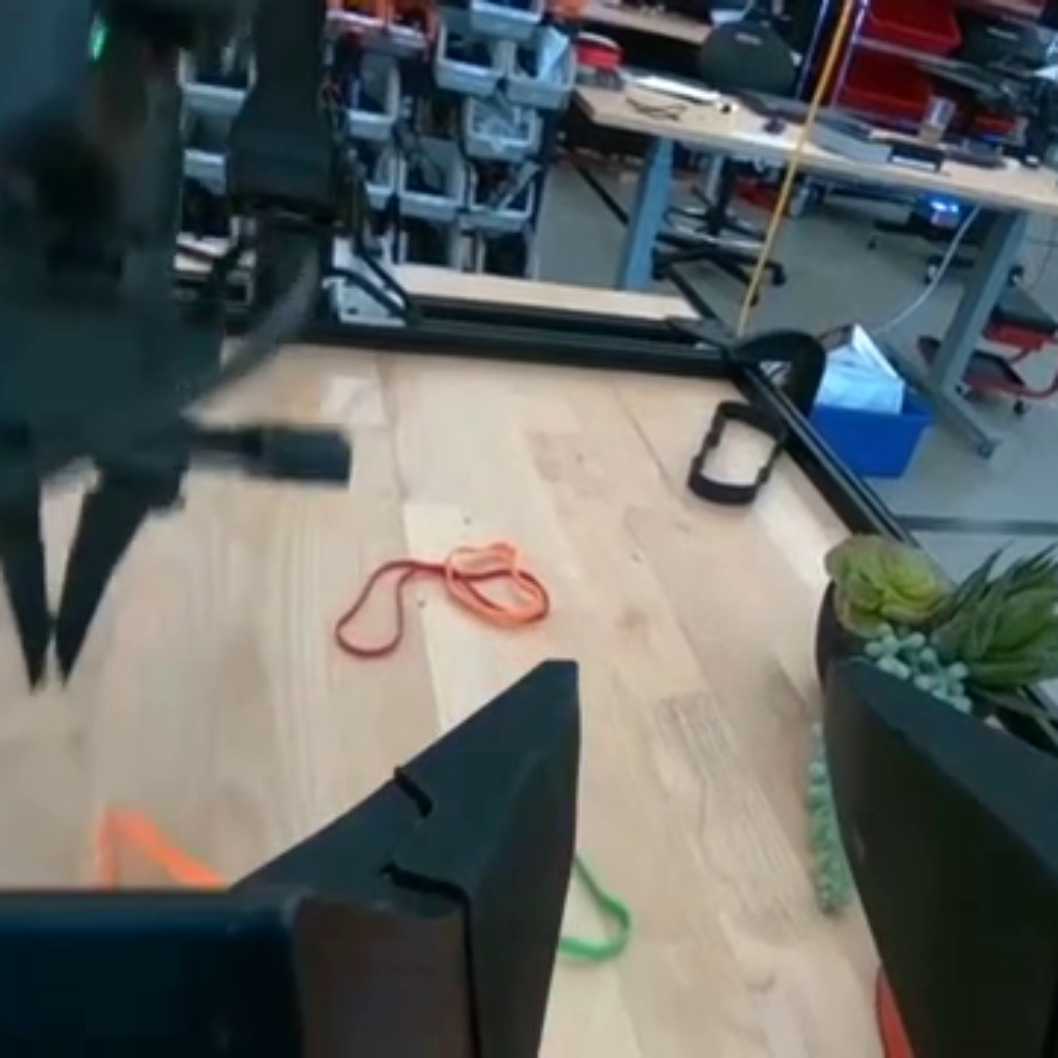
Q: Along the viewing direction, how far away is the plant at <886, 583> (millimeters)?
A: Approximately 454 mm.
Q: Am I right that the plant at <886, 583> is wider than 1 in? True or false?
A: true
